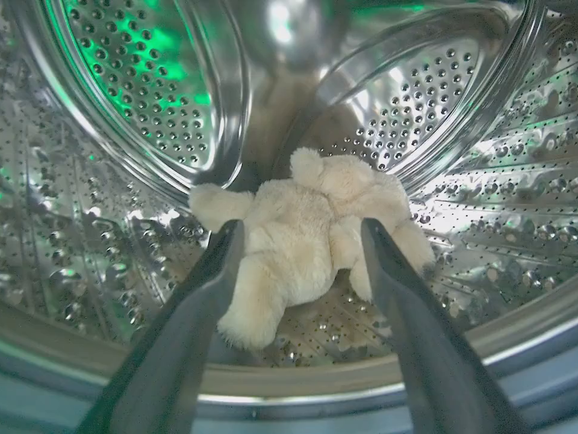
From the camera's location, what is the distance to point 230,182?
0.36 metres

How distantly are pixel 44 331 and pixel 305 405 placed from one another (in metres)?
0.12

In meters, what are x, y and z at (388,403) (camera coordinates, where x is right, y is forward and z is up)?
(0.051, 0.148, -0.096)

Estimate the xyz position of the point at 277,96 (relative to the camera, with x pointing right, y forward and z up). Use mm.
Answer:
(-14, 335, 139)

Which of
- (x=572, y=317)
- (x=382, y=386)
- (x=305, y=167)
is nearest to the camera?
(x=572, y=317)

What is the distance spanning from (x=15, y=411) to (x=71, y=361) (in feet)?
0.08

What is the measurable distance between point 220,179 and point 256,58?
0.14 meters

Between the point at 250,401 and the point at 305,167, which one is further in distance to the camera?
the point at 305,167

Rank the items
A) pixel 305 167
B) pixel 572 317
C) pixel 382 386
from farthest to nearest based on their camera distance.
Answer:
pixel 305 167, pixel 382 386, pixel 572 317

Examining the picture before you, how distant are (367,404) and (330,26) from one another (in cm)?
33.4

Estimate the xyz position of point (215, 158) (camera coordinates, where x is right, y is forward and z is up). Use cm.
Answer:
(-8.7, 35.2, 6.9)

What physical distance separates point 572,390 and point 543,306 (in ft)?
0.13

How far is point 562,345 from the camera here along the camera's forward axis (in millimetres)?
121

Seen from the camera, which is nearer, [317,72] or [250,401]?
[250,401]

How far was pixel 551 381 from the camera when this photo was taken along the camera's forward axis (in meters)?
0.12

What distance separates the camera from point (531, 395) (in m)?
0.12

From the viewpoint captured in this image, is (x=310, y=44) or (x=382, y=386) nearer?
(x=382, y=386)

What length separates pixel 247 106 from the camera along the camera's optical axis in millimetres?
336

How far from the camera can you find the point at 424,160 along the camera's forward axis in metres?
0.35

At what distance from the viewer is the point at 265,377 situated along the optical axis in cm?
16.5

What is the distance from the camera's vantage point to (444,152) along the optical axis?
1.138 ft

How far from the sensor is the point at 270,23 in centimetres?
29.2

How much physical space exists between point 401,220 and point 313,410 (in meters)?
0.19
